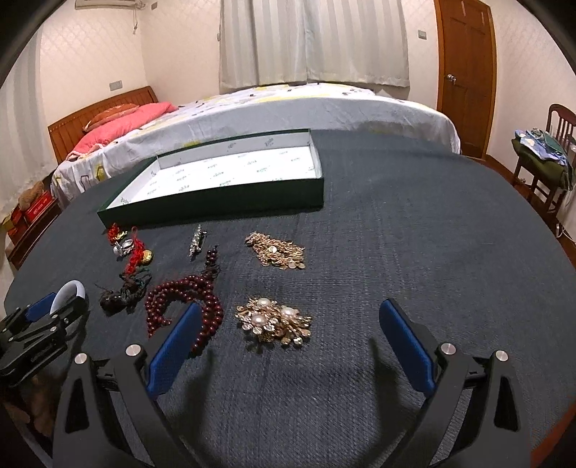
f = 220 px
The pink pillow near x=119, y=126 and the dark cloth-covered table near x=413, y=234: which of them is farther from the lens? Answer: pink pillow
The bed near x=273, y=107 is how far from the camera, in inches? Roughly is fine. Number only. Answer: 21
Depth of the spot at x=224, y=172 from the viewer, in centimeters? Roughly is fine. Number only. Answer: 33
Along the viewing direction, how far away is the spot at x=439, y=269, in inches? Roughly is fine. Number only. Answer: 6
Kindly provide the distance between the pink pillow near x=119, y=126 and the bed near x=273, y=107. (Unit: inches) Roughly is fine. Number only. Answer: 45
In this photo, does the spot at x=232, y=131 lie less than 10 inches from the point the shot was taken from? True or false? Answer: False
